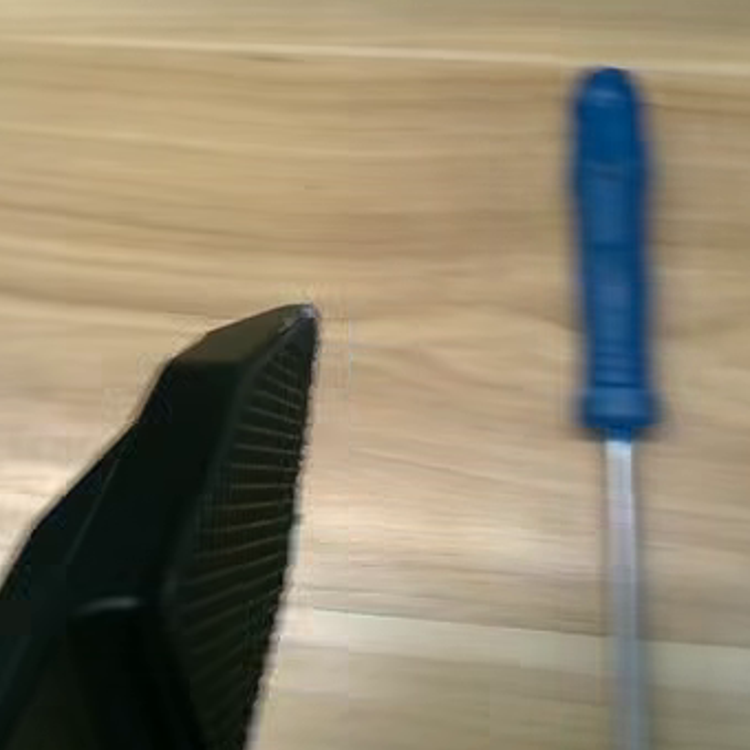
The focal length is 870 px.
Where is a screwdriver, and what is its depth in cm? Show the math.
Location: (614, 406)
Endpoints: (583, 423), (651, 421)
Size in pixels = √((651 - 583)² + (423 - 421)²) = 68 px
True size ≈ 1.5 cm
Distance from the camera = focal length · true size / size in pixels = 870 · 1.5 / 68 = 19.2 cm
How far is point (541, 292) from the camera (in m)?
0.215
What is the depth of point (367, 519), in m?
0.196
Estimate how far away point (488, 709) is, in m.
0.177
